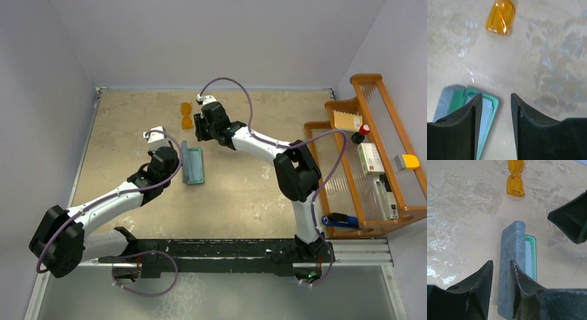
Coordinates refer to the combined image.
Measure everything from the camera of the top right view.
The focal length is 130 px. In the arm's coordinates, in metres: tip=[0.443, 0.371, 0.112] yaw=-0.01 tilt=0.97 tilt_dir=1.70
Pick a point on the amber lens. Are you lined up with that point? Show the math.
Amber lens: at (500, 16)
Spot straight below the gripper: (506, 93)
Error right in the picture ~ -0.007 m
Error up in the picture ~ 0.135 m
Picture right, in the arm's axes = (cos(yaw), sin(yaw)) = (cos(-0.01), sin(-0.01)) = (1.000, -0.010)
Picture up, in the arm's axes = (-sin(yaw), cos(yaw)) = (0.010, 1.000)
Move = error right * picture right + error up * picture up = -0.007 * (1.000, -0.010) + 0.135 * (0.010, 1.000) = (-0.006, 0.135) m
Target = tip + move = (0.443, 0.371) + (-0.006, 0.135) = (0.437, 0.506) m
Distance to move = sqrt((-0.006)**2 + 0.135**2) = 0.135 m
Lined up (within 0.02 m)? 0.135 >= 0.02, so no
